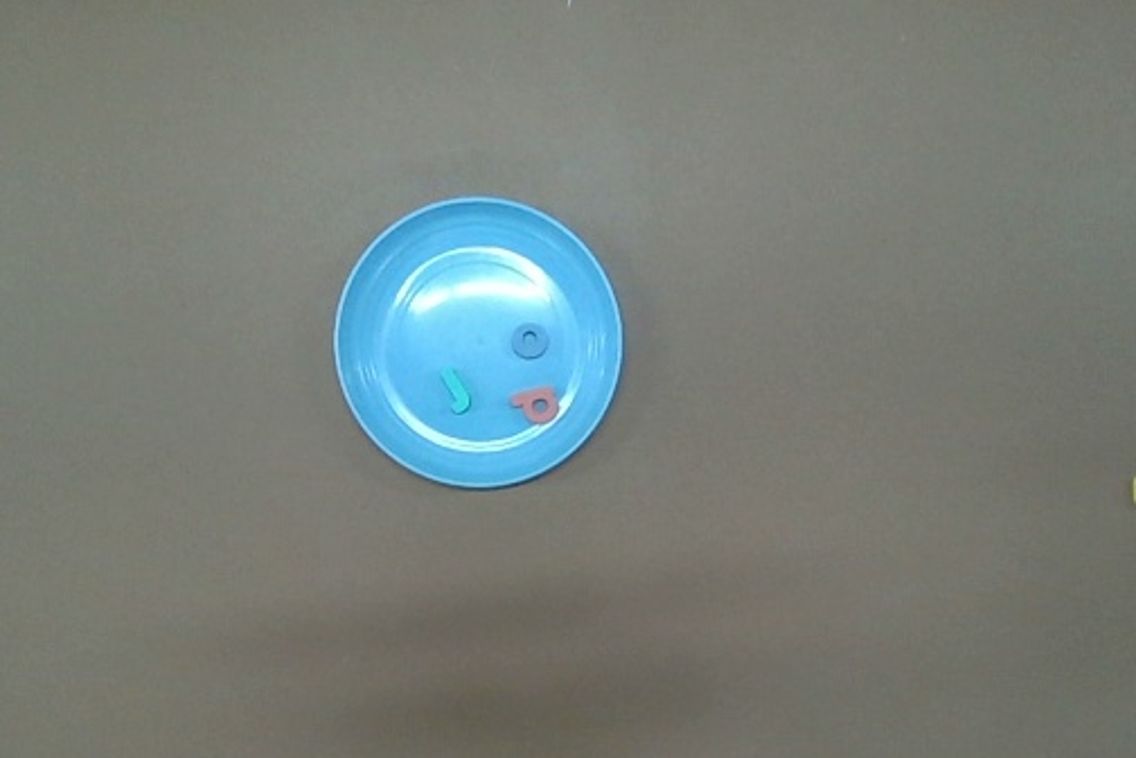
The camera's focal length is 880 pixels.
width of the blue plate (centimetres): 19.8
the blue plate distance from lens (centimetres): 61.8
